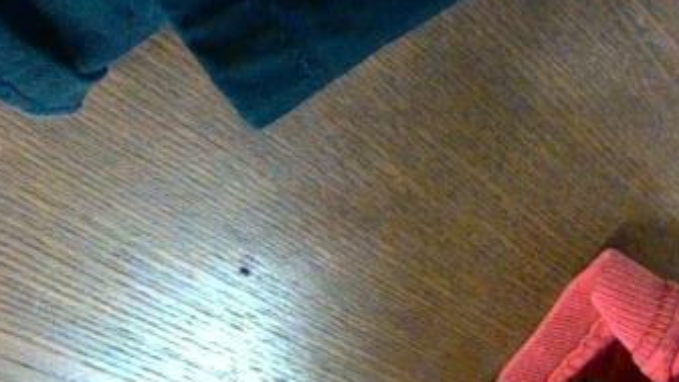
Depth to the surface at column 483, row 7, please. I need it in metres.
Approx. 0.14m
Using depth, how far is the surface at column 514, row 324 from the surface at column 601, row 49? I need it in metres.
Approx. 0.08m
Do you think the surface at column 601, row 49 or the surface at column 631, row 245 is closer to the camera?
The surface at column 601, row 49
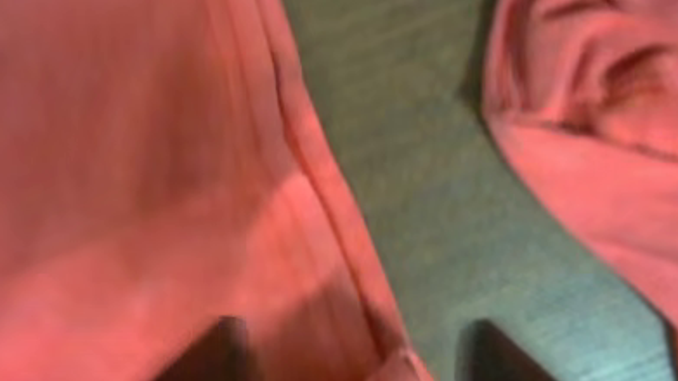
Depth to the surface at column 6, row 123, please. I need it in metres.
Approx. 0.17m
Using depth, how far is the surface at column 6, row 123 from the surface at column 170, row 246? I need it in metres.
Approx. 0.06m
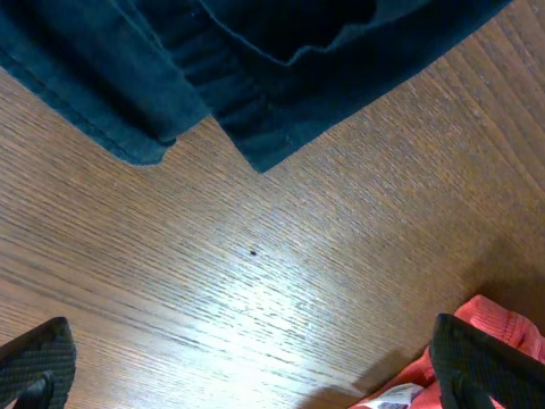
Depth to the surface at column 90, row 203, please. I need it in metres.
Approx. 0.14m
Using depth, how far is the surface at column 425, row 115 from the surface at column 310, row 215? I need it in metres.
Approx. 0.06m
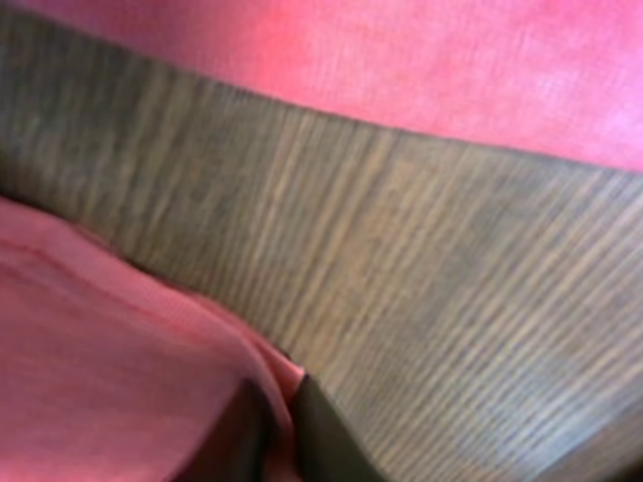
Depth to the surface at column 409, row 225, please. I need it in metres.
Approx. 0.07m
Using depth, how far is the surface at column 299, row 50 from the surface at column 409, row 225? I need it in metres.
Approx. 0.03m
